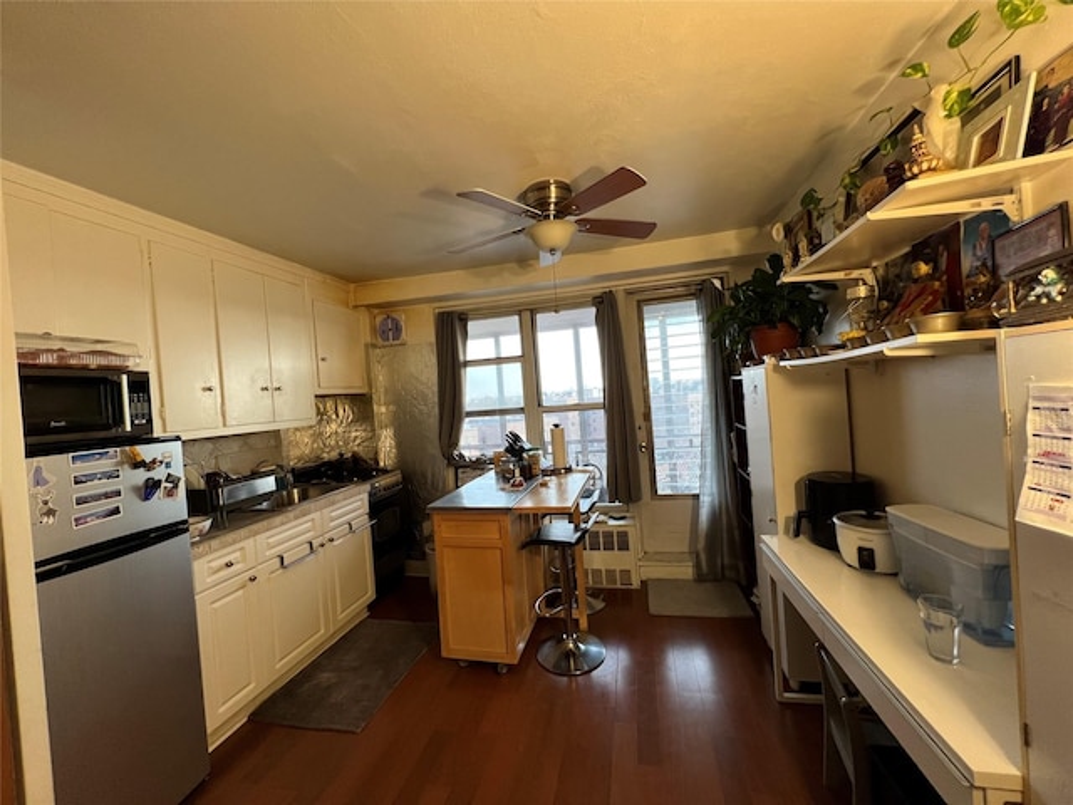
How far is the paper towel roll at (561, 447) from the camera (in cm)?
314.6
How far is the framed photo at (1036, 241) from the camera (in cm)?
111.3
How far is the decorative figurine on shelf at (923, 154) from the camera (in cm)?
115.3
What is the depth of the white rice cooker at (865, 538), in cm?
170.6
